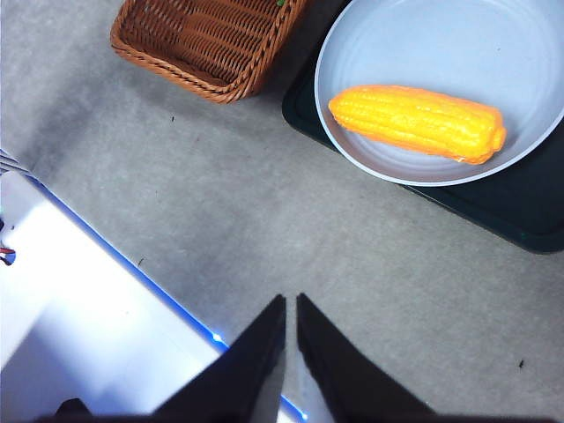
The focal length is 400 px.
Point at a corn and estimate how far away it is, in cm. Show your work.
Location: (416, 119)
Opposite edges: (333, 99), (504, 140)
Size in pixels = sqrt((504 - 333)**2 + (140 - 99)**2) = 176 px
Actual size ~ 13.3 cm
Distance = focal length * actual size / size in pixels = 400 * 13.3 / 176 = 30.2 cm
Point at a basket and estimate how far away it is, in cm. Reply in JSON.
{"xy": [214, 48], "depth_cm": 42.7}
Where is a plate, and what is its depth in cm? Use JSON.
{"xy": [488, 52], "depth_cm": 32.4}
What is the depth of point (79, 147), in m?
0.481
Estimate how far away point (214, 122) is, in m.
0.416
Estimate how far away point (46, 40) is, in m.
0.556
